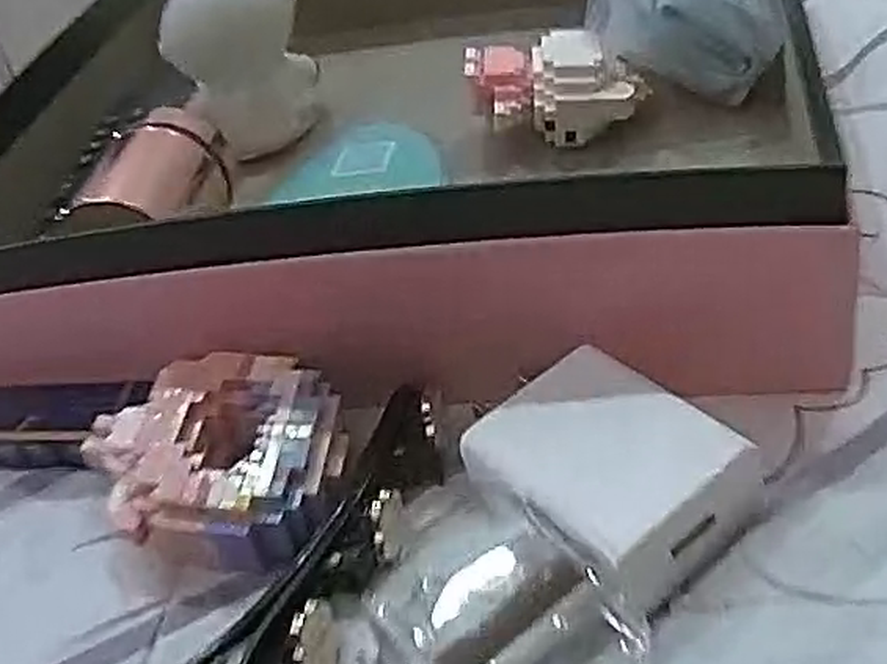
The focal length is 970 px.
Query: If you guide a person sharing the camera's view toward the black hair clip by clock directions, with 12 straight ahead, is it closer to 9 o'clock or 3 o'clock?
Result: 9 o'clock
Query: Which vertical edge of the frame is the closest one to the pink block toy, left or right?
Result: left
